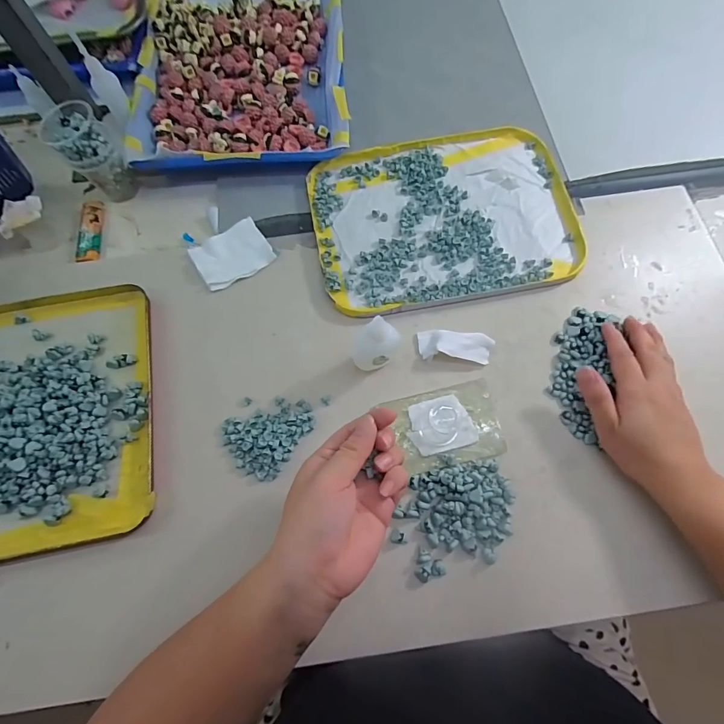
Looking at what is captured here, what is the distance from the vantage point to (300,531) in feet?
0.813

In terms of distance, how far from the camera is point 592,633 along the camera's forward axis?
431 millimetres

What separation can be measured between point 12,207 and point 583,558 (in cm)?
65.3

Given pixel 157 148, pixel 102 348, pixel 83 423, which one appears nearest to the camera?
pixel 83 423

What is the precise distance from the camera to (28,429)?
361mm

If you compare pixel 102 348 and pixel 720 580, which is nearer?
pixel 720 580

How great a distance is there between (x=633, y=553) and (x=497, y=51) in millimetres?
597

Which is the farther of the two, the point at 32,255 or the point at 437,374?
the point at 32,255

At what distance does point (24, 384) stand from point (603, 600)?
0.548 meters

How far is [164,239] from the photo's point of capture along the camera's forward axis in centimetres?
45.9

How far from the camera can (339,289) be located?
0.419 metres

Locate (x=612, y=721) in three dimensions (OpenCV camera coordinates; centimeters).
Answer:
(16.5, 23.8, 26.8)

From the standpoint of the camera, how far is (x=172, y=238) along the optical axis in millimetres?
458

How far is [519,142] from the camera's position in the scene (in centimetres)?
47.9

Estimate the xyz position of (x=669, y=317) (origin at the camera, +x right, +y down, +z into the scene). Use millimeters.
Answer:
(308, -44, 407)

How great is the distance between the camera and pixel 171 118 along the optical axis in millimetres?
488

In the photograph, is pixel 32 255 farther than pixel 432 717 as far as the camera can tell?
Yes

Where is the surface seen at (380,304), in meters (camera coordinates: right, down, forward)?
(0.019, -0.058, 0.411)

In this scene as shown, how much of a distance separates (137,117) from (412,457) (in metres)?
0.495

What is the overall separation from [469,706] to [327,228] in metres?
0.444

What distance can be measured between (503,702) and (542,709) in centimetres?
2.7

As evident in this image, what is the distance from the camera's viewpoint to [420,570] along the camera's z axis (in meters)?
0.332

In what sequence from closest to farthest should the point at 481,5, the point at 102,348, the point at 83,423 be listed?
the point at 83,423, the point at 102,348, the point at 481,5
